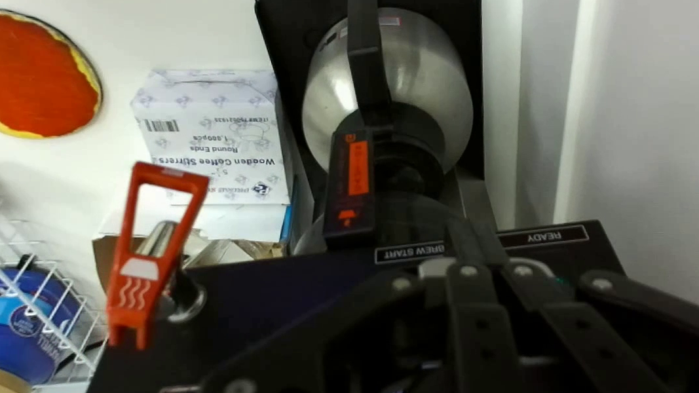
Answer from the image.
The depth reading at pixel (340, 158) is 25.8 cm.
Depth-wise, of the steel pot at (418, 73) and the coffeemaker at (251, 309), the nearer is the coffeemaker.
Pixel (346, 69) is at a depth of 42.0 cm.
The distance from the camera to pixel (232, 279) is 22.2 cm.
